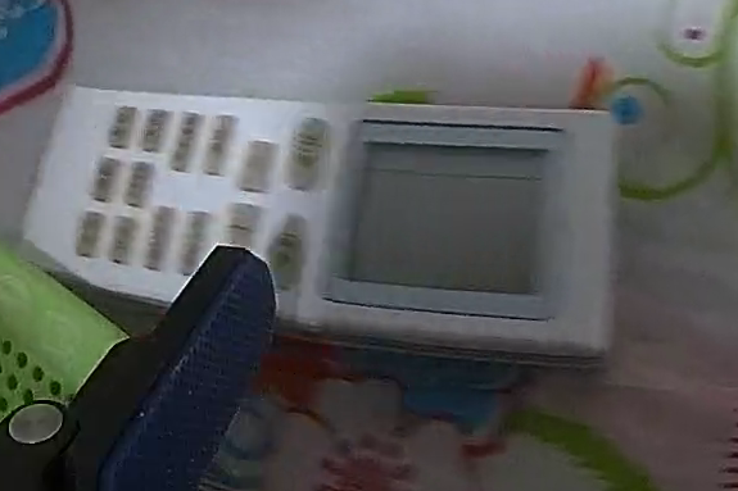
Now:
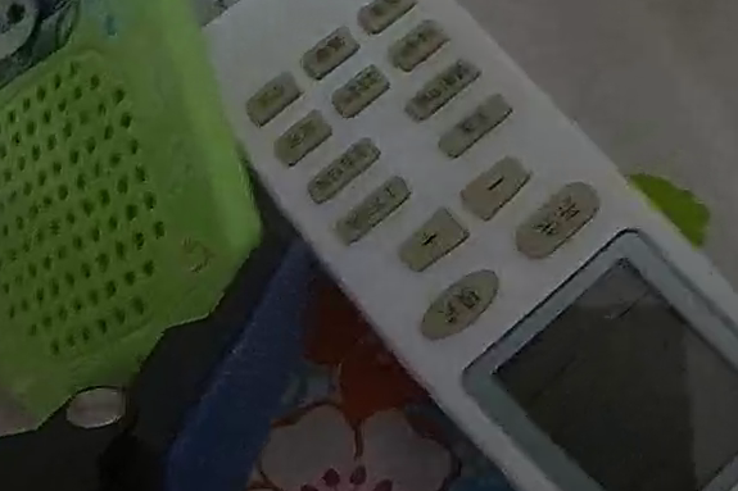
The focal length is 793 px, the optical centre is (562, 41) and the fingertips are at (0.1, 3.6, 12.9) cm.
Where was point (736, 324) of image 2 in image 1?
[481, 123]
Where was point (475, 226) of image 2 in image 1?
[260, 198]
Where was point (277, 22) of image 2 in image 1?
[63, 190]
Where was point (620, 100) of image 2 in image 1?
[328, 76]
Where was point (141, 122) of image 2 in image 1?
[18, 337]
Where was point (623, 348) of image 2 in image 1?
[421, 196]
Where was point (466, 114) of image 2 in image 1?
[209, 141]
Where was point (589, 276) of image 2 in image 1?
[355, 168]
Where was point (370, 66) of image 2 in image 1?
[134, 163]
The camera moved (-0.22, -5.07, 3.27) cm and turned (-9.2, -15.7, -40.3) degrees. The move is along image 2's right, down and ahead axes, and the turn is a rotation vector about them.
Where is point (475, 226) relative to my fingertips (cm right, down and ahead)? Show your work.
Same point in image 1: (260, 198)
Lens distortion: significant, but it mostly cancels in the depth
With the camera's turn undone = (260, 198) rotated by (9.2, 15.7, 40.3) degrees = (490, -73)
Shift in y = -73 - 226 = -299 px
Pixels from centre = -73 - 41 = -114 px
Depth = (focal length · move down - pixels from centre · move ahead) / shift = (793 · (-5.07) - (-114) · 3.27) / (-299) = (-4020.51 - (-372.78)) / (-299) = -3647.73 / (-299) = 12.2 cm
Right of the camera = (x - centre x) · depth / focal length = (475 - 562) · 12.2 / 793 = -1.3 cm
Down from the camera = (y - centre y) · depth / focal length = (226 - 41) · 12.2 / 793 = 2.8 cm
From the fingertips = (right, down, depth) - fingertips = (-1.3, 2.8, 12.2) - (0.1, 3.6, 12.9) = (-1.4, -0.8, -0.7) cm
Would the fingertips close on that exact spot? yes
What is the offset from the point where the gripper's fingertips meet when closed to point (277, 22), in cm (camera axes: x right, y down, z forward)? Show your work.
Same point in image 1: (63, 190)
Lens distortion: too large to triangulate
Estimated depth ≈ 13.0 cm
Right of the camera ≈ -4.9 cm
Down from the camera ≈ -0.3 cm
From the fingertips = (right, down, depth) - fingertips = (-4.9, -0.3, 13.0) - (0.1, 3.6, 12.9) = (-5.0, -3.9, 0.1) cm
Would the fingertips close on that exact spot? no
